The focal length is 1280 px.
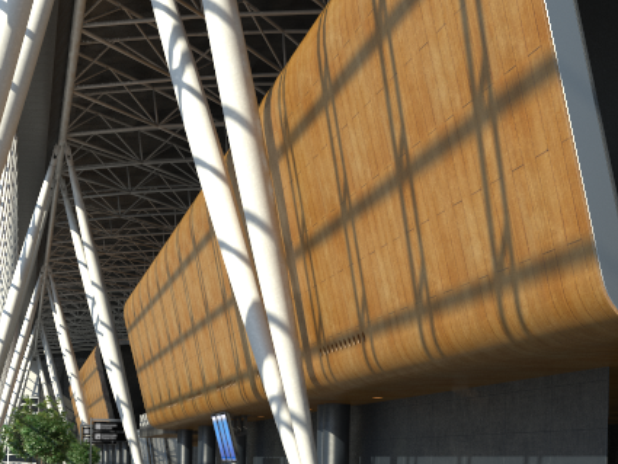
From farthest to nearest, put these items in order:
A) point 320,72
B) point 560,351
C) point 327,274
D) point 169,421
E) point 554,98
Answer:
point 169,421 → point 327,274 → point 320,72 → point 560,351 → point 554,98

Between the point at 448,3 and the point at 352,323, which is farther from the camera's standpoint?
the point at 352,323

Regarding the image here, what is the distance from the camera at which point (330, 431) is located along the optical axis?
83.9 ft

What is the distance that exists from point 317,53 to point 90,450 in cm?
4274

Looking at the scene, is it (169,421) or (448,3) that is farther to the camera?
(169,421)

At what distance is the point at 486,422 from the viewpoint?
19.0 metres

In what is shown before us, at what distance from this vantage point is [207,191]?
2471 centimetres

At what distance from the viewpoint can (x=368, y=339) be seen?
1857 cm

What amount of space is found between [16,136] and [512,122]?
1544 inches

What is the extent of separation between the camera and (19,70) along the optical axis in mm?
24663

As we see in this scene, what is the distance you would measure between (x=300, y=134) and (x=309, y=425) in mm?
5102

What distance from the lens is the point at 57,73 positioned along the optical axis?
43030 millimetres

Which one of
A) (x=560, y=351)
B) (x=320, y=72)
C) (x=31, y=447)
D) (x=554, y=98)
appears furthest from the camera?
(x=31, y=447)

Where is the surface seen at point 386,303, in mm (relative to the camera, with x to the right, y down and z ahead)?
(1033, 958, 17474)

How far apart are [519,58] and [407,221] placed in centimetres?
405

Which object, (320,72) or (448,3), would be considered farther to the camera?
(320,72)

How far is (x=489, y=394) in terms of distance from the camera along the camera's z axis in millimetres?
18980

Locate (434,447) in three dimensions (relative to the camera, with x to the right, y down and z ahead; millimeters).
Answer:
(2094, 3543, 21246)

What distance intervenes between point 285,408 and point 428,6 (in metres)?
10.8

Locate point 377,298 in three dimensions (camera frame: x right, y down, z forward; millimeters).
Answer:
(934, 918, 17827)

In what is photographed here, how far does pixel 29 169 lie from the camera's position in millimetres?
55463

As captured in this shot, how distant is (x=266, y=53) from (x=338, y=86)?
1367 inches

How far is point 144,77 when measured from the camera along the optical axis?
176 ft
